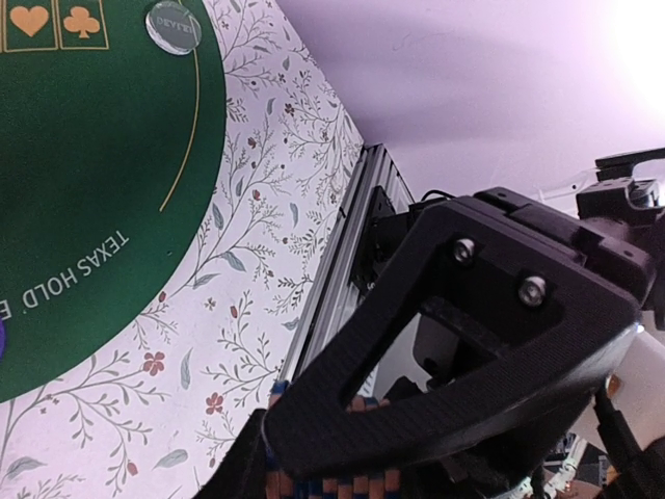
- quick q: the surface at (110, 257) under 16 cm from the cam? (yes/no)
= no
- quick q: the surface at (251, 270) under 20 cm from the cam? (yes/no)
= no
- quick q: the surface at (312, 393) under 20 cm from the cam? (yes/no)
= yes
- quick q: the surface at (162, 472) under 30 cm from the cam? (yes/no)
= yes
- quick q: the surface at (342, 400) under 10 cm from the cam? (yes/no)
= yes
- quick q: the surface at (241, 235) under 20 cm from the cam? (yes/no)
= no
